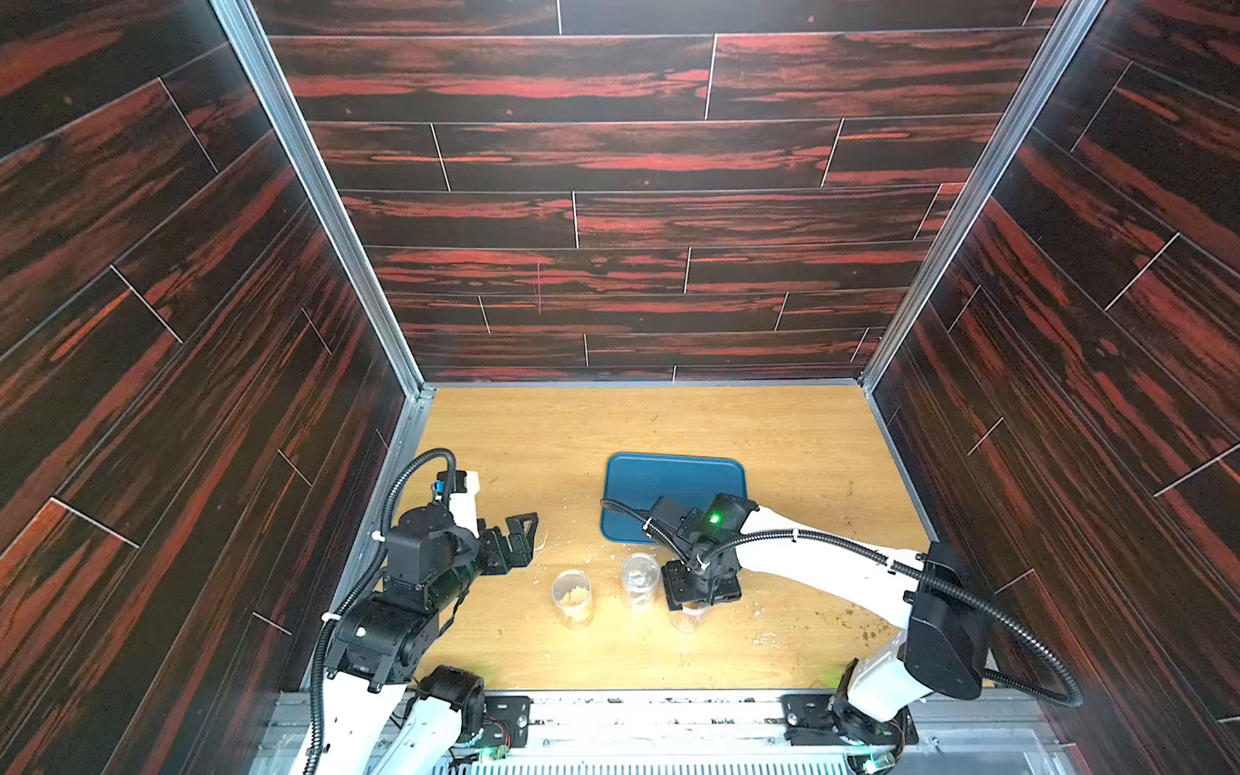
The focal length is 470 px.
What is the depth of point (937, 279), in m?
0.99
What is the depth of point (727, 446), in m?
1.10
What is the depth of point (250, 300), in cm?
71.2
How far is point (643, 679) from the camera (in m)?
0.80
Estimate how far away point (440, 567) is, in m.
0.52
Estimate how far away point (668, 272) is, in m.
0.99
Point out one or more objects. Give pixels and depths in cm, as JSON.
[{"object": "clear jar with yellow snacks", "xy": [571, 588], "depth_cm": 81.9}]
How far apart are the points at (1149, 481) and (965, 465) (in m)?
0.32
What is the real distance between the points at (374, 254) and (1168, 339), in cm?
125.4
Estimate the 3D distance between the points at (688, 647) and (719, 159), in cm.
85.0
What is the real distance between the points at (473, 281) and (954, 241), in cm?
97.4
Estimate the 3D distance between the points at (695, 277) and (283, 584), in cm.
94.9
